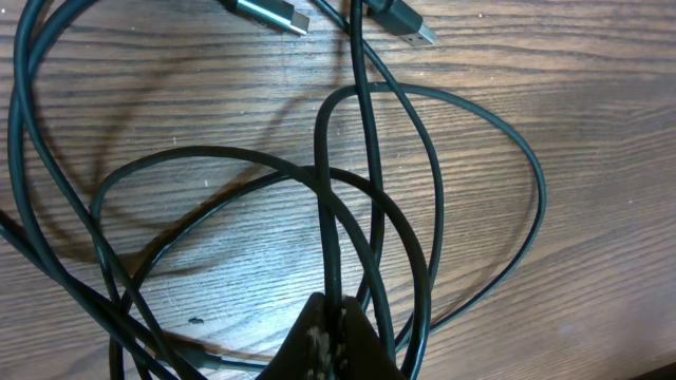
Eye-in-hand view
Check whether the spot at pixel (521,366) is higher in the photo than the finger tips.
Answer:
no
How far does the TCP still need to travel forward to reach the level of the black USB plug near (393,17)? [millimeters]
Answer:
~81 mm
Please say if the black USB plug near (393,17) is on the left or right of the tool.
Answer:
right
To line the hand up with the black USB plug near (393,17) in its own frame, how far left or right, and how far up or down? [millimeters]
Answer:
right: 22 mm; up: 74 mm
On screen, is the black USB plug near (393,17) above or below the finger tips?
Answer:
above
